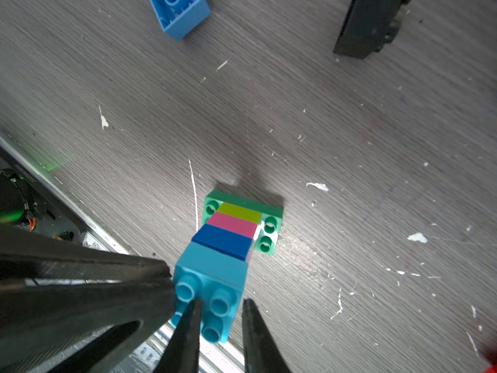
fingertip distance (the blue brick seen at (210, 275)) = 1.7 centimeters.
